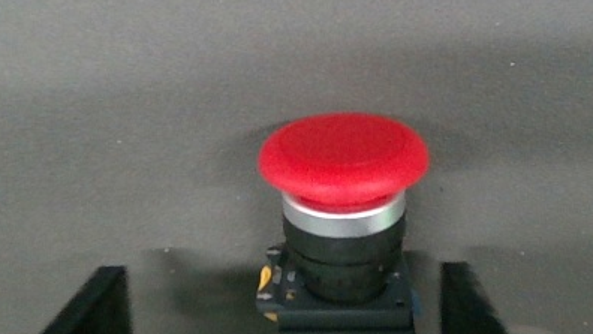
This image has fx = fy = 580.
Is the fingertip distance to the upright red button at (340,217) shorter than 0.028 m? No
